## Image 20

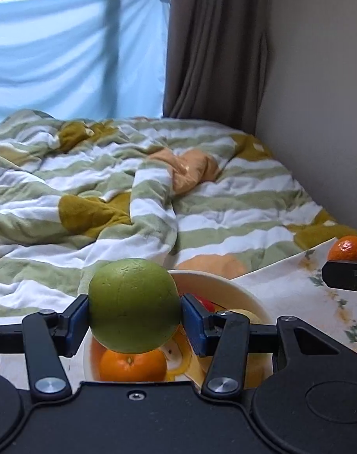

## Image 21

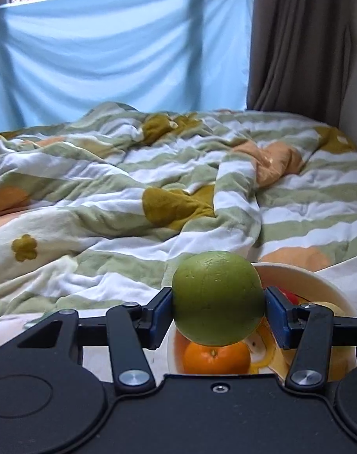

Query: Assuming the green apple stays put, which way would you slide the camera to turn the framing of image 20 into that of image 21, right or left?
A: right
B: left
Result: B
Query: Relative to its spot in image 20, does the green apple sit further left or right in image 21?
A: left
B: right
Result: B
